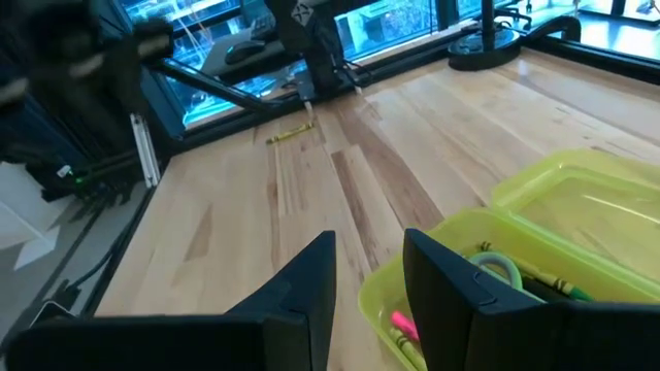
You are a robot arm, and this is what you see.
Where's the red-pink marker at pixel <404, 329> relative to the claw, left or right?
a) left
b) right
b)
Looking at the wrist camera feed, what's the up/down separation between the red-pink marker at pixel <404, 329> and the gripper's pointing line?
a) up: 13.3 centimetres
b) down: 13.3 centimetres
b)
How much reach is still needed along the approach axis to get level with the red-pink marker at pixel <404, 329>?
a) 2.5 centimetres
b) 10.0 centimetres
c) 6.3 centimetres
d) 4.0 centimetres
b)
